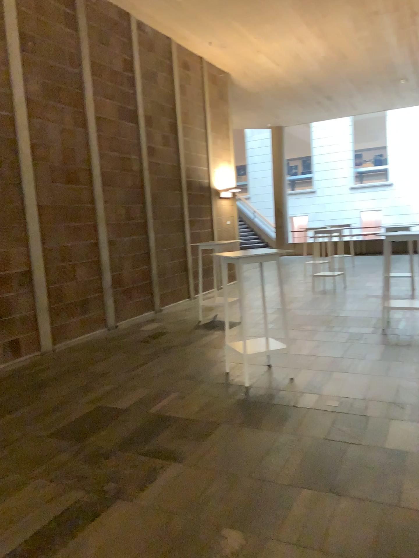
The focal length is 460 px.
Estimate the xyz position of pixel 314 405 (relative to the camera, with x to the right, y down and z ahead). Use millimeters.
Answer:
(805, 993, 3592)

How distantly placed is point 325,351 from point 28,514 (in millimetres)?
3217

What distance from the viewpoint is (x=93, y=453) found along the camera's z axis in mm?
3062

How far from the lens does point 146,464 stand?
2.88 metres

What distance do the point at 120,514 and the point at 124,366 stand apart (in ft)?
8.35

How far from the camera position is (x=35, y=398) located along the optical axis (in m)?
4.09

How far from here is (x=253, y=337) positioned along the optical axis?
15.2ft

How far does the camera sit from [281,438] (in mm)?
3105

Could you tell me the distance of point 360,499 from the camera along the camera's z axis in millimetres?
2393

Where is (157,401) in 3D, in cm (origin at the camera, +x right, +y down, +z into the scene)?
(-45, 104, 390)

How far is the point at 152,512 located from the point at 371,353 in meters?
2.98

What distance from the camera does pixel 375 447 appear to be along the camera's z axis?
115 inches

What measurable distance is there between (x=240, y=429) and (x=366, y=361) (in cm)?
175

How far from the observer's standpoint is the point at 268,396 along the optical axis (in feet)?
12.5

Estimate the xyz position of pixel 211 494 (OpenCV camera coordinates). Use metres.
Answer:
(0.01, 1.18, 2.51)

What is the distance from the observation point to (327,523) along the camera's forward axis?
7.31 ft
